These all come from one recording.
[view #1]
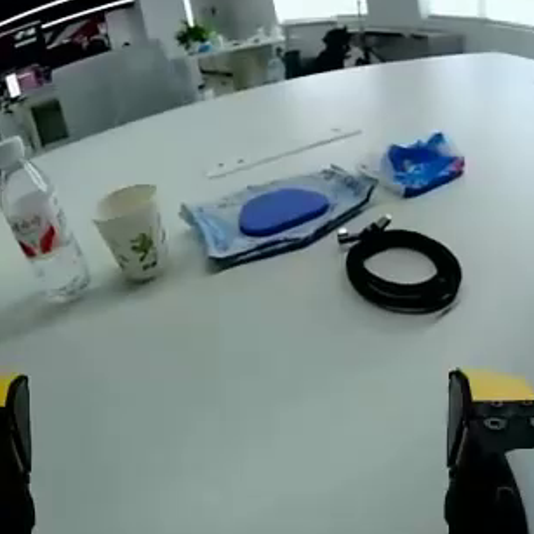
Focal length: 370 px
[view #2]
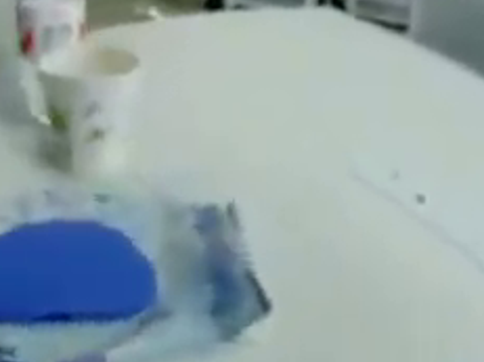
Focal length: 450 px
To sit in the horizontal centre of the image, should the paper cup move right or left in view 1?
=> Right
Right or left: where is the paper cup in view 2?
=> Left
